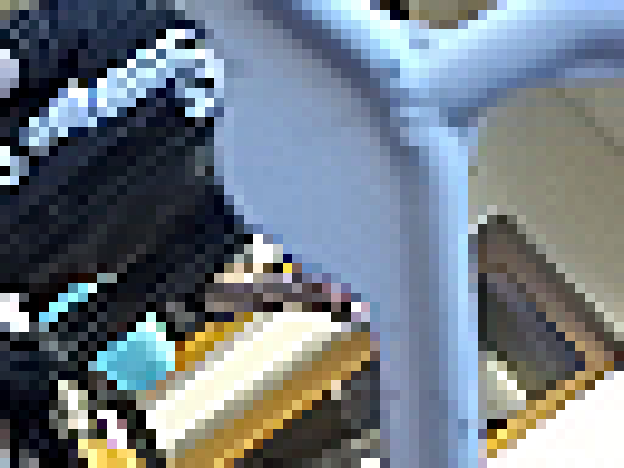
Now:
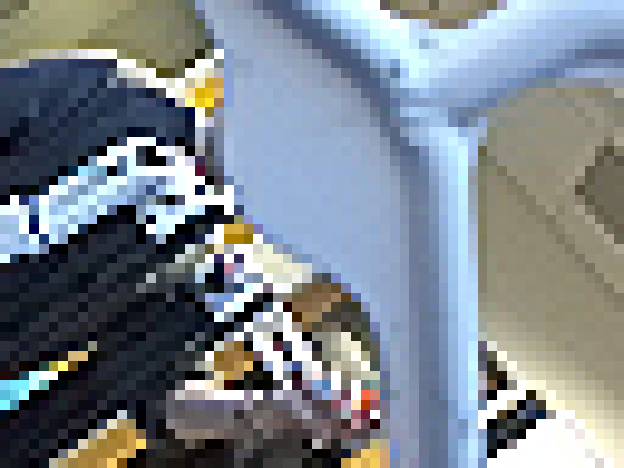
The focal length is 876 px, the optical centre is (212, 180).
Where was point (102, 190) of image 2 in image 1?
[146, 75]
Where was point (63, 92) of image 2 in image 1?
[114, 7]
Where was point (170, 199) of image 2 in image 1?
[206, 83]
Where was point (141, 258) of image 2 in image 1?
[182, 141]
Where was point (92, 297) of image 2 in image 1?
[143, 171]
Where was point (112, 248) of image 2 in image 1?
[159, 131]
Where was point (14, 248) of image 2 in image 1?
[74, 128]
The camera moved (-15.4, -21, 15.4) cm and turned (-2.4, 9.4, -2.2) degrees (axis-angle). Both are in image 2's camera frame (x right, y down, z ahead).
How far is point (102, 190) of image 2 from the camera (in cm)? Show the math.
Same point in image 1: (146, 75)
Lens distortion: small
Without the rotation = (146, 75) rotated by (2.4, -9.4, 2.2) degrees = (2, 29)
Parallax in y = 29 − 190 = -161 px
Pixels from centre = 29 − 180 = -151 px
Depth = (focal length × move down − pixels from centre × move ahead) ÷ parallax = (876 × (-21) − (-151) × 15.4) ÷ (-161) = (-18396 − (-2325.4)) ÷ (-161) = -16070.6 ÷ (-161) = 99.8 cm
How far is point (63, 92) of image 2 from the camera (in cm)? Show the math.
Same point in image 1: (114, 7)
Lens distortion: small
Without the rotation = (114, 7) rotated by (2.4, -9.4, 2.2) degrees = (-29, -44)
Parallax in y = -44 − 92 = -136 px
Pixels from centre = -44 − 180 = -224 px
Depth = (focal length × move down − pixels from centre × move ahead) ÷ parallax = (876 × (-21) − (-224) × 15.4) ÷ (-136) = (-18396 − (-3449.6)) ÷ (-136) = -14946.4 ÷ (-136) = 109.9 cm
